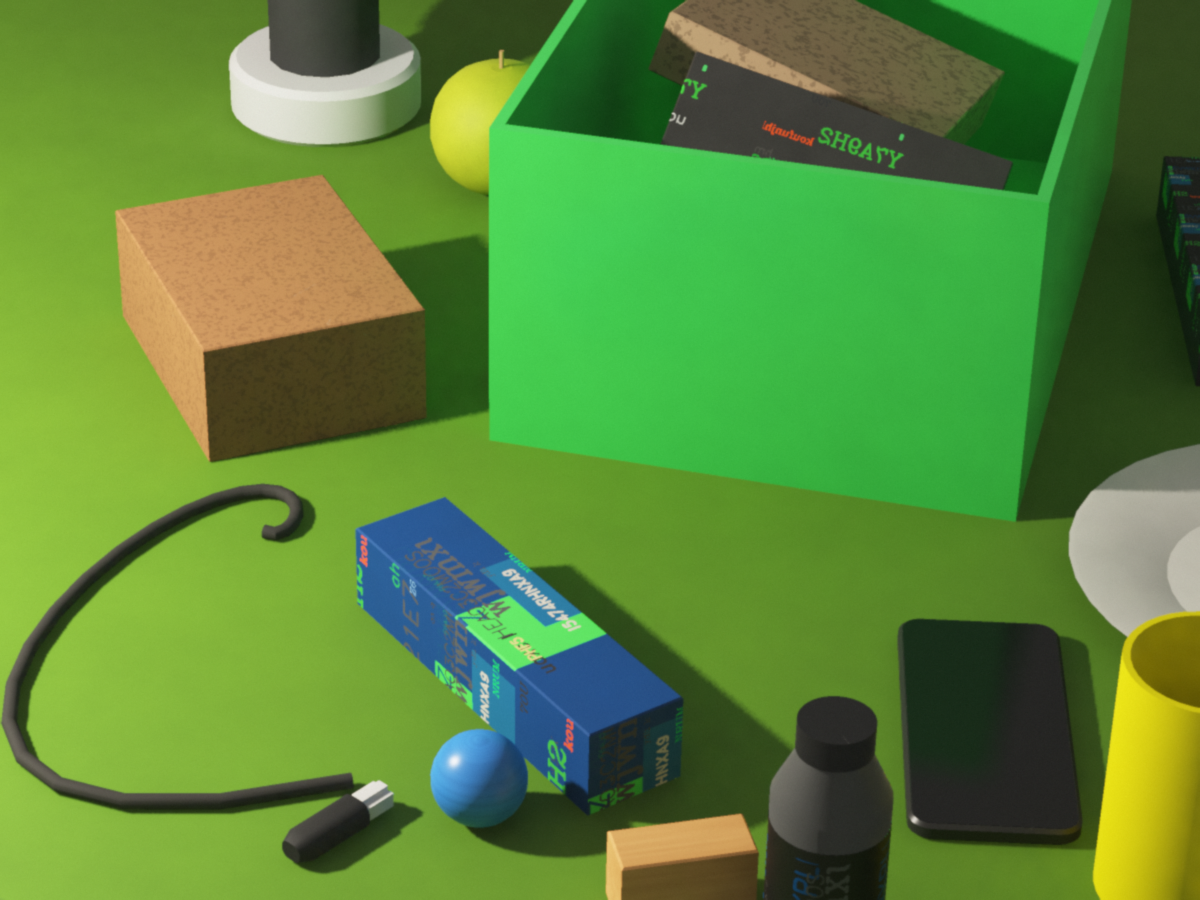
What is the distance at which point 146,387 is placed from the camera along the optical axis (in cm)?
157.1

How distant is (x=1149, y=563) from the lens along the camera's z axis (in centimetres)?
143.9

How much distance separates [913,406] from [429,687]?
273 mm

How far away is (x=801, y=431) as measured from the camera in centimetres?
148.5

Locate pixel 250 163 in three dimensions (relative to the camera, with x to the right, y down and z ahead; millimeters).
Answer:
(-199, -164, 1783)

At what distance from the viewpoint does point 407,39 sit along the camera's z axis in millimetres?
1846

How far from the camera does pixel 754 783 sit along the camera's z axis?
1.308 m

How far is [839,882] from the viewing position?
1.172m

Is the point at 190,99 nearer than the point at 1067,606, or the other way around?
the point at 1067,606

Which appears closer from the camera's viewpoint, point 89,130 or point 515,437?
point 515,437

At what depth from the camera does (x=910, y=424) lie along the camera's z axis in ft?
4.815

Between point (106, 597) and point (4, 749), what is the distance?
11.6 cm

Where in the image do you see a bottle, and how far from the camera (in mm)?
(830, 809), 1158 mm

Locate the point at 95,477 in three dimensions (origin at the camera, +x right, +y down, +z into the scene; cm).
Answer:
(-24.2, 1.3, 149.9)

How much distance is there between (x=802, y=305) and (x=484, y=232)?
0.315 metres

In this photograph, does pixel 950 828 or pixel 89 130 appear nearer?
pixel 950 828

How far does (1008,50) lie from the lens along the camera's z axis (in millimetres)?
1764

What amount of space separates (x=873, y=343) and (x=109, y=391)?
39.1cm
